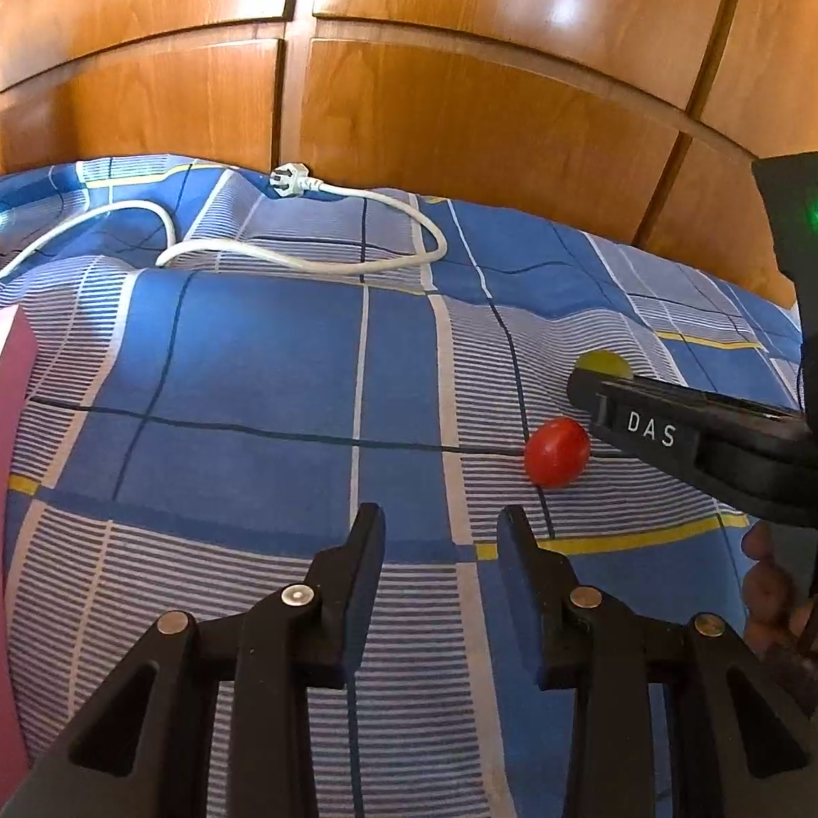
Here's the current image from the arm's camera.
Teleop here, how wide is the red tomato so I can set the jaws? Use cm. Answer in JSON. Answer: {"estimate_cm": 3.0}
